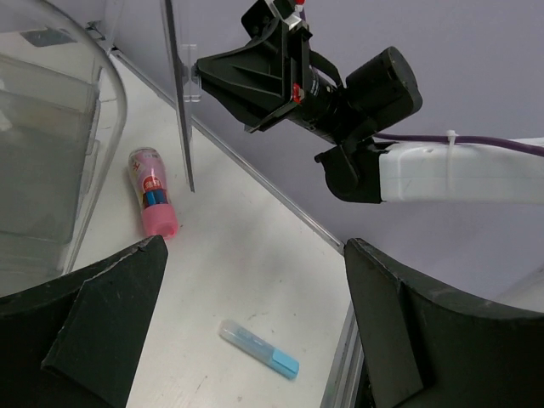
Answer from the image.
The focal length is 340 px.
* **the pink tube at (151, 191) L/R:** left
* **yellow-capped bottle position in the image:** not in view
